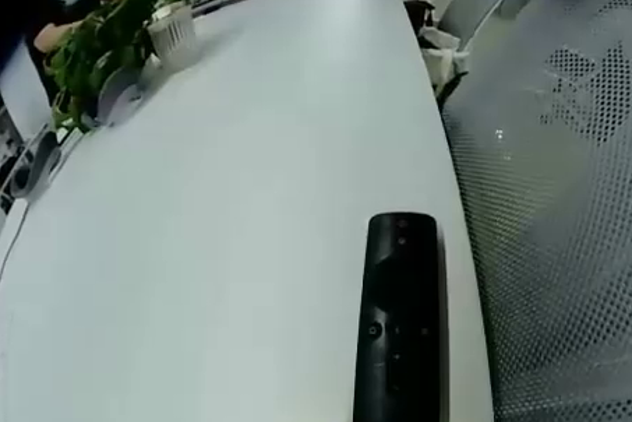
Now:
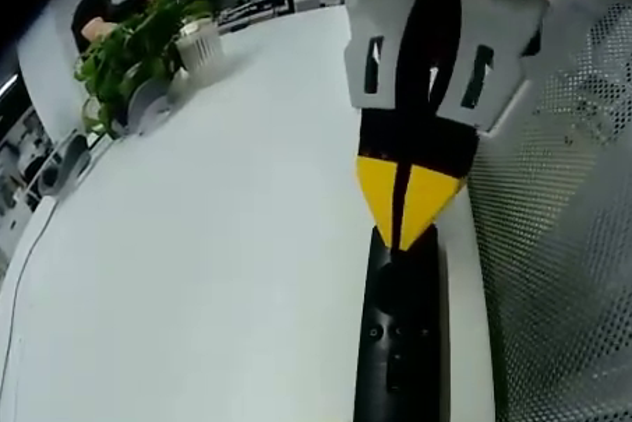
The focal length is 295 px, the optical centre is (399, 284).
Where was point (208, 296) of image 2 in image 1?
[194, 298]
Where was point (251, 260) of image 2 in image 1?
[237, 257]
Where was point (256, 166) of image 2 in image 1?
[235, 156]
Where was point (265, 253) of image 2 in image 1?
[251, 249]
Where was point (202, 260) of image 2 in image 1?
[185, 259]
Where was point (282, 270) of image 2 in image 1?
[270, 267]
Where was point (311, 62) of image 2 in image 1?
[289, 43]
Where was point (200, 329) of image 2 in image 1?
[188, 333]
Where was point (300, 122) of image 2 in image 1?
[280, 107]
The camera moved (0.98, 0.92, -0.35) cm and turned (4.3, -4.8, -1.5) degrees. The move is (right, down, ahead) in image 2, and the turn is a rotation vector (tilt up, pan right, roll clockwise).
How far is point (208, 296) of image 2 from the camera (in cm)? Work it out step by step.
In image 1: (194, 298)
Lens distortion: too large to triangulate
Depth by eye ≈ 16.2 cm
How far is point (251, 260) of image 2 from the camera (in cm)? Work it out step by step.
In image 1: (237, 257)
Lens distortion: too large to triangulate
Depth by eye ≈ 17.4 cm
